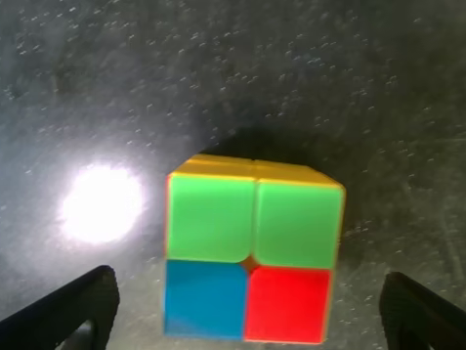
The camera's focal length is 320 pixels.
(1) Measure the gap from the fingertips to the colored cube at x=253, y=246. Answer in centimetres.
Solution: 1.4 cm.
